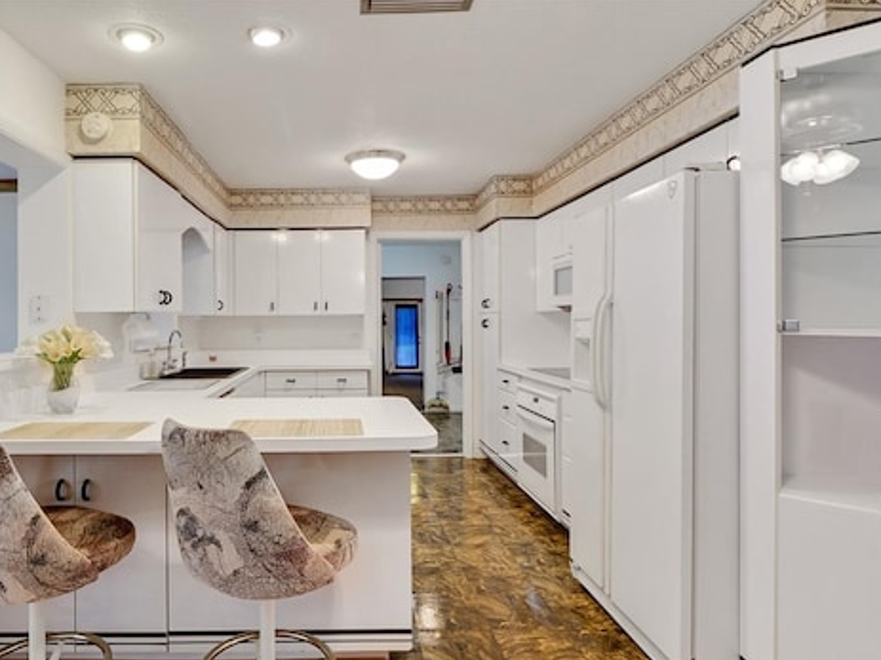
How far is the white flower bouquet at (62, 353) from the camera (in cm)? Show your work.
Endpoints: (50, 388), (110, 344)
True size ~ 28.7 cm
Size in the image = sqrt((110 - 50)**2 + (388 - 344)**2) = 74 px
Focal length ~ 650 px
Distance = focal length * true size / size in the image = 650 * 28.7 / 74 = 252.1 cm
